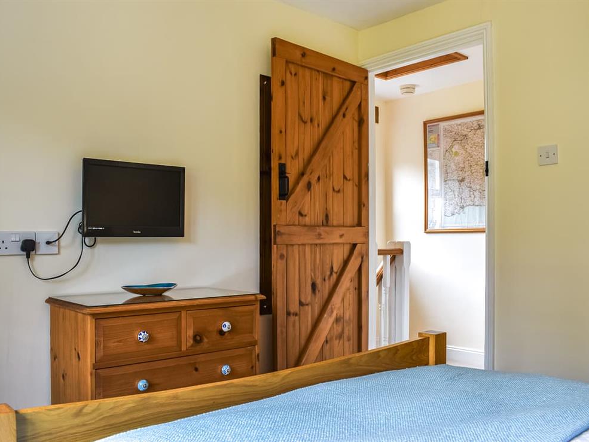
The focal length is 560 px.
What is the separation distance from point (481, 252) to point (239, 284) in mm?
2641

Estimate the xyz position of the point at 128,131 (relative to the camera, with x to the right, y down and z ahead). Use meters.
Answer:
(-0.79, -0.43, 2.65)

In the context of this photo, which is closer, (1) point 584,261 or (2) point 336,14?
(1) point 584,261

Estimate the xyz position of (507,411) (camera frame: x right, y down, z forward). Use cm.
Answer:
(46, 41, 119)

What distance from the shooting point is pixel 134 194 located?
8.41 feet

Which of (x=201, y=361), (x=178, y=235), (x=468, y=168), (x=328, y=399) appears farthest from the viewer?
(x=468, y=168)

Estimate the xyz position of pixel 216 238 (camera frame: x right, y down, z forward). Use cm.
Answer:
(-42, 9, 299)

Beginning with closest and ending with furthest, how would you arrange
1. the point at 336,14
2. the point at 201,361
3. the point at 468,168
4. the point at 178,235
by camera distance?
1. the point at 201,361
2. the point at 178,235
3. the point at 336,14
4. the point at 468,168

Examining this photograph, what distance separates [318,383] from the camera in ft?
4.95

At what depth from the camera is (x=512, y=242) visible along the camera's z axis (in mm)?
2928

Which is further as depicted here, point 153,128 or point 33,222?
point 153,128

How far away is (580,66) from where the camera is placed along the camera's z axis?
2.70 metres

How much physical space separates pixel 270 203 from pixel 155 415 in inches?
82.6

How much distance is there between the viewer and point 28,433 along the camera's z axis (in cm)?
95

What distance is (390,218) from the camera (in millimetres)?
5623

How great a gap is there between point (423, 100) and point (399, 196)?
0.96 m

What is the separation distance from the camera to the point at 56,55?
7.96 ft

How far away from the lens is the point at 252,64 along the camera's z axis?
319 cm

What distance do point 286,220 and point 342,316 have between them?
0.79 meters

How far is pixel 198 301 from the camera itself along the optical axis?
227 cm

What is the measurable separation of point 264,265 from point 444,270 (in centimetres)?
252

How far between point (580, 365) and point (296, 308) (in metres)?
1.48
